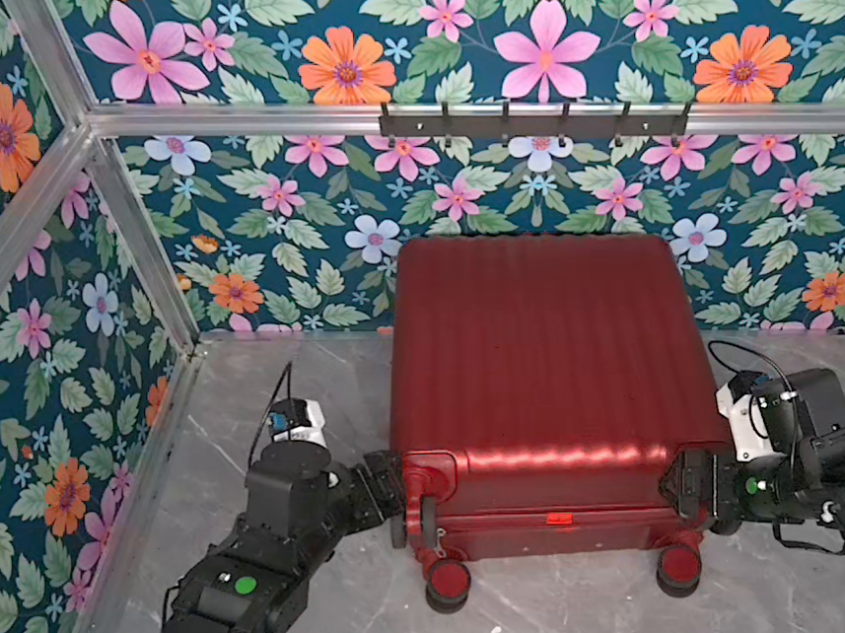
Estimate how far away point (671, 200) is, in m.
1.07
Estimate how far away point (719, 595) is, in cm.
94.0
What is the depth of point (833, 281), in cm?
118.2
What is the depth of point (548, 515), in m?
0.85
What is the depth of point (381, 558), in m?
0.97
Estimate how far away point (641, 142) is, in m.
1.00
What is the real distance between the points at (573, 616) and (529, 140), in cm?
63.8
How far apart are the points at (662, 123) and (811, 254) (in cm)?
37.5
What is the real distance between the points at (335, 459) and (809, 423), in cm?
70.0
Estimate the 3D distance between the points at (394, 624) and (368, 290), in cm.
54.5
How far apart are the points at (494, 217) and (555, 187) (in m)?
0.10
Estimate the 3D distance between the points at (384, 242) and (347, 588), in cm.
52.1
